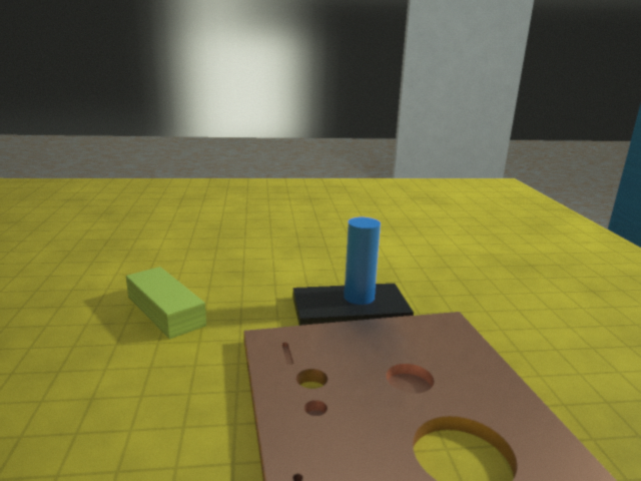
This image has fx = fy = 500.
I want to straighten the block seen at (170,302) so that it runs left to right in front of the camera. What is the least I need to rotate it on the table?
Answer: 50 degrees
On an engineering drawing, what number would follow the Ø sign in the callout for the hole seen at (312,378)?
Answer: 1.8 cm
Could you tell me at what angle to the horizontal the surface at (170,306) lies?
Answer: 0 degrees
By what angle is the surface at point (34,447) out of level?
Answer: 0 degrees
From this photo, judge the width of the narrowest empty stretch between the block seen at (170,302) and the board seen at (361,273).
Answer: 6.4 cm
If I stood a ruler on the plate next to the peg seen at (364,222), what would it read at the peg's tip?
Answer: 6.0 cm
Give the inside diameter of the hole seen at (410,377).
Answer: 2.7 cm
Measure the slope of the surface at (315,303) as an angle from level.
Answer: 0 degrees
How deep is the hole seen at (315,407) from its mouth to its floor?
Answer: 0.7 cm
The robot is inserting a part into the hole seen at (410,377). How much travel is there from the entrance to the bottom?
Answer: 0.7 cm
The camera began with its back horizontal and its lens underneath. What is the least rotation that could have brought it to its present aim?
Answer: 68 degrees
